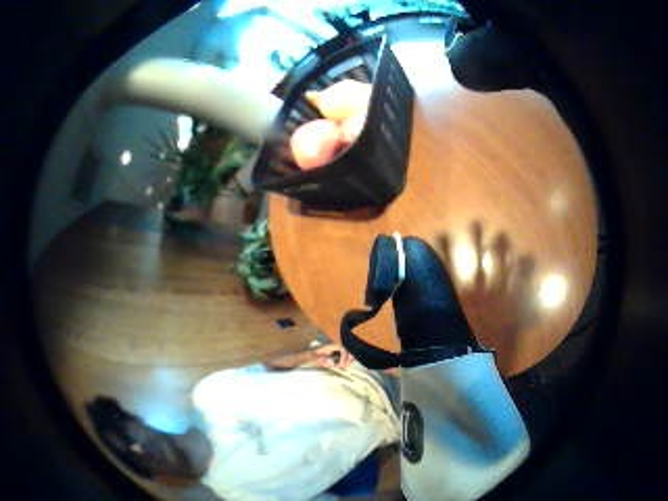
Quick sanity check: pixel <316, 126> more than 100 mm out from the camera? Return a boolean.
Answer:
true
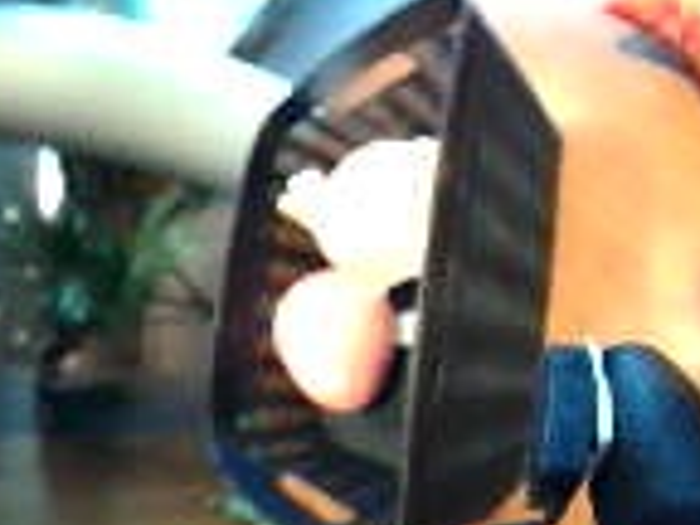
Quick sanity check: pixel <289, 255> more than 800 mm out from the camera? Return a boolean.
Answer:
false
